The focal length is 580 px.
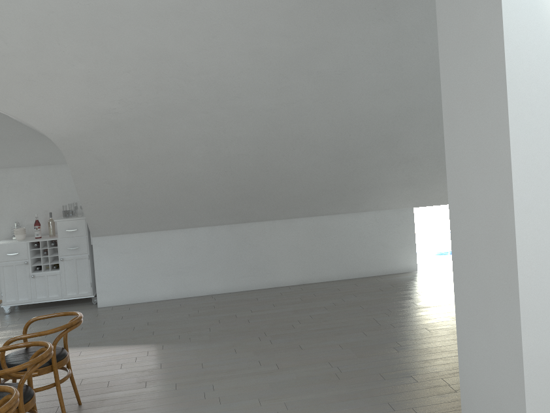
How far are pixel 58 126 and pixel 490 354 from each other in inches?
172

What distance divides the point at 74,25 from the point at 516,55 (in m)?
3.43

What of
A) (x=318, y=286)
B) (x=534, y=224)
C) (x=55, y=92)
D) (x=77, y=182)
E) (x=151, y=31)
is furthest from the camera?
(x=318, y=286)

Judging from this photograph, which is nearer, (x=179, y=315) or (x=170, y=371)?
(x=170, y=371)

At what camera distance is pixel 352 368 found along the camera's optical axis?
4.85 m

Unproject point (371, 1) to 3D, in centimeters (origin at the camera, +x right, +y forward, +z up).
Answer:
(83, 490, 176)

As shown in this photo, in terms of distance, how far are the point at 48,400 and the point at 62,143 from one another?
247 centimetres

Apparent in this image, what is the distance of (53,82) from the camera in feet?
16.8

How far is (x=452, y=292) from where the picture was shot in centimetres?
696

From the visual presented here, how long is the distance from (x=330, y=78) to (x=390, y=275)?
348 cm

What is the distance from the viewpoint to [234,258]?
781 cm

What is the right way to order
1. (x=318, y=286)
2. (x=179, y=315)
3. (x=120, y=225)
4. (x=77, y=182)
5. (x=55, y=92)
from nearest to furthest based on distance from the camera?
1. (x=55, y=92)
2. (x=77, y=182)
3. (x=179, y=315)
4. (x=120, y=225)
5. (x=318, y=286)

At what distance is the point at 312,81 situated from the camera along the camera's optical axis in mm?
5637

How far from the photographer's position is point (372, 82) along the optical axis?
5789 millimetres

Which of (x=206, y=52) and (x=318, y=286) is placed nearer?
(x=206, y=52)

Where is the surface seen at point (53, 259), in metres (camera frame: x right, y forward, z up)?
(-2.98, 7.86, -0.71)

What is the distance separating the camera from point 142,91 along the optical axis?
539cm

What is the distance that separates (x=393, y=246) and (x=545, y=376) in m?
5.24

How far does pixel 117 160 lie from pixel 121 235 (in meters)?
1.61

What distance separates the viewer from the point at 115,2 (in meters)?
4.50

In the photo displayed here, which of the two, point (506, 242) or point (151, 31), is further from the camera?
point (151, 31)

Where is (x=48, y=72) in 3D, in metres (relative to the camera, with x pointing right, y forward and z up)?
(-1.98, 5.01, 1.16)

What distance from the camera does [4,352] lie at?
157 inches
